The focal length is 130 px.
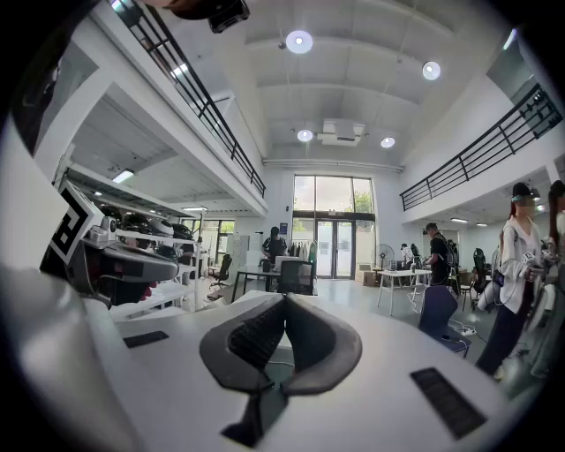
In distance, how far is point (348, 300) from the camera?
299.8 centimetres

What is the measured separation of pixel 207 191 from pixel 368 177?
6582 millimetres

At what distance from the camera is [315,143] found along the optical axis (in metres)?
5.235

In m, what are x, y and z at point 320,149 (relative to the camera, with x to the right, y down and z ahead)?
(1.490, -3.519, 5.428)

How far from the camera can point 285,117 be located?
4152 mm

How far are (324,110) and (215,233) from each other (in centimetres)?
668.5

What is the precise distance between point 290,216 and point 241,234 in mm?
2189

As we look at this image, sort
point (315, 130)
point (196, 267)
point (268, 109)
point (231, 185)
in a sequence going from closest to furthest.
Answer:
point (196, 267) → point (231, 185) → point (268, 109) → point (315, 130)

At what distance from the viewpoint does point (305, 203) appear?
5765mm

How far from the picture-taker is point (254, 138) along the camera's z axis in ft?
14.728

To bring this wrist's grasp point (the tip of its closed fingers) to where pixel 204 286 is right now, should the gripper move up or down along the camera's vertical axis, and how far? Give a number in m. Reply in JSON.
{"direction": "down", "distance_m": 1.882}

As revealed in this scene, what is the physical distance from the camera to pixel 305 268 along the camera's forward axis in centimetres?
200.7

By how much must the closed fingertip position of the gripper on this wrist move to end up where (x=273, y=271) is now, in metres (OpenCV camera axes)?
(-0.263, 0.764, 2.331)

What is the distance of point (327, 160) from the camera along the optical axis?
520.4cm

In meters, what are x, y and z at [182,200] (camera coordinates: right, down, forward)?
(-3.681, -0.949, 3.935)

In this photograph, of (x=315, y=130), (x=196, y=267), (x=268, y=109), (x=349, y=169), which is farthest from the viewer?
(x=349, y=169)

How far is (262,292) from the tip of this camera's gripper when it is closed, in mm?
1300

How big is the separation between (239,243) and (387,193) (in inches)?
265.76

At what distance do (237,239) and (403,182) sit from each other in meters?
7.746

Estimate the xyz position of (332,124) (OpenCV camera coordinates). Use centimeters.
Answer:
(159.2, -370.9, 394.6)

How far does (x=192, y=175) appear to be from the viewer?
273.0 cm

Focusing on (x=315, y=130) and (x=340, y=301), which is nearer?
(x=340, y=301)

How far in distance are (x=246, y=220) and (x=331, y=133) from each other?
486.4cm

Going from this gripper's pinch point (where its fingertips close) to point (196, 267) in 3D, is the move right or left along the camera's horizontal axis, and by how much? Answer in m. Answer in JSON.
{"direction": "left", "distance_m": 1.574}

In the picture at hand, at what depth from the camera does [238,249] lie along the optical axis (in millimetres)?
5109

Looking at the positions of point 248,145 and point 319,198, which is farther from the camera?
point 319,198

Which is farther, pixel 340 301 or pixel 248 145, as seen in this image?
pixel 248 145
